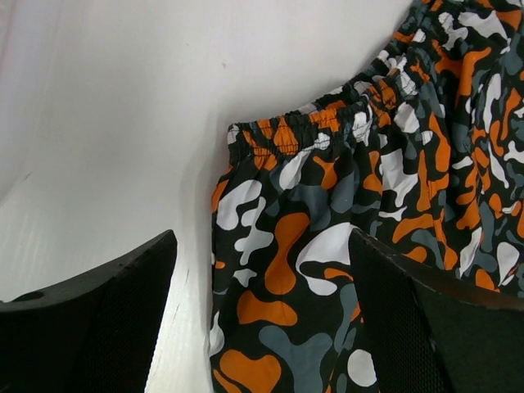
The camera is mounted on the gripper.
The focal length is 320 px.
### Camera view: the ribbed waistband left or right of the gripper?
Right

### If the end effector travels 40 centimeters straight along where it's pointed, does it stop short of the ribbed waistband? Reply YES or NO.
NO

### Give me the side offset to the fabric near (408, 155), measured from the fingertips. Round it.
11 centimeters right

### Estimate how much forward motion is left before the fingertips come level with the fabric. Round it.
Approximately 10 centimeters

